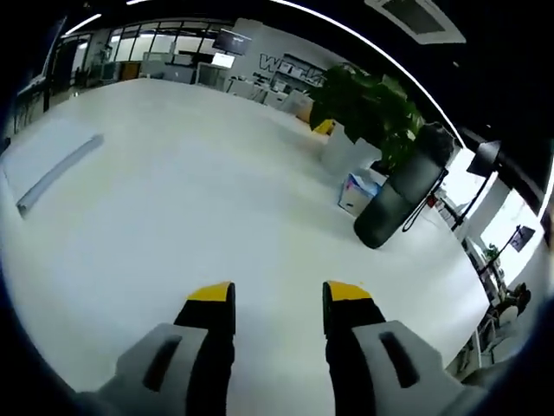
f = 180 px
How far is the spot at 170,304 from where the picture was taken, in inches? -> Depth: 4 inches.
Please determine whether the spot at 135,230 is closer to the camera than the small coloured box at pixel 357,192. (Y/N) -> Y
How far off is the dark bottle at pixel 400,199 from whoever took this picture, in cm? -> Depth: 23 centimeters.
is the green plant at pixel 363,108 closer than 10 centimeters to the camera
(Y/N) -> N
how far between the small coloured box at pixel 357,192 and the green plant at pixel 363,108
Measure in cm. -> About 18 centimeters, straight-line.
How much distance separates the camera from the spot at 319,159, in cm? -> Maybe 53 centimeters.
